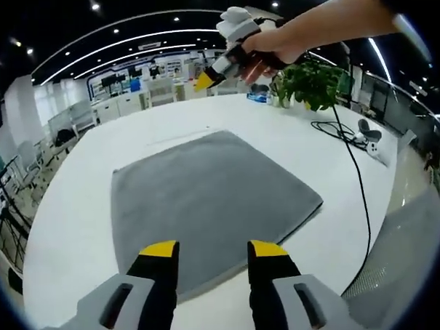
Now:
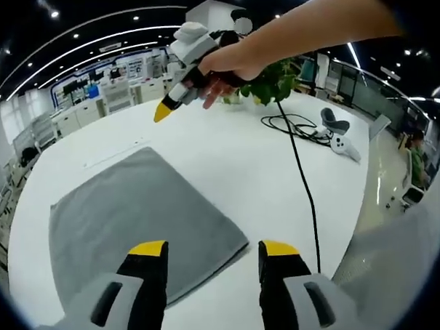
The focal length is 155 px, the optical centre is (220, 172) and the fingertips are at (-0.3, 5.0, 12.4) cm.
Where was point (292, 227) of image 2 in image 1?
[345, 200]
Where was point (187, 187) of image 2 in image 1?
[267, 160]
